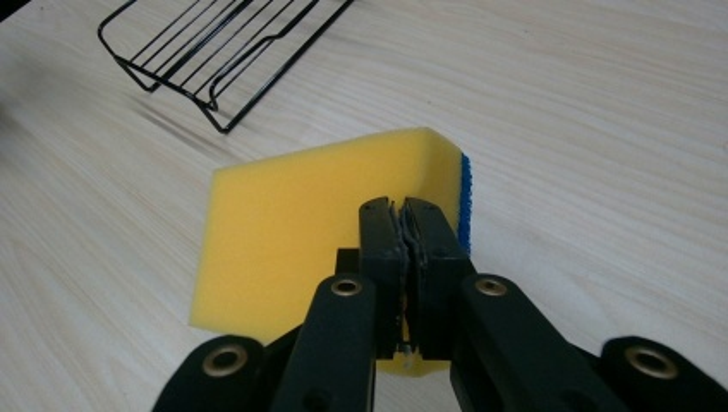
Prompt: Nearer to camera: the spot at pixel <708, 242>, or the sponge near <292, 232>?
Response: The sponge near <292, 232>

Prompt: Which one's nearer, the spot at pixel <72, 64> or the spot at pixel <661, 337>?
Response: The spot at pixel <661, 337>

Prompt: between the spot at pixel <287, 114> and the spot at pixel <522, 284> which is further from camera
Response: The spot at pixel <287, 114>

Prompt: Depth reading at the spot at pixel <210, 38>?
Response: Approximately 36.5 cm

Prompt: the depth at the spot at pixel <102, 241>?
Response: Approximately 27.4 cm

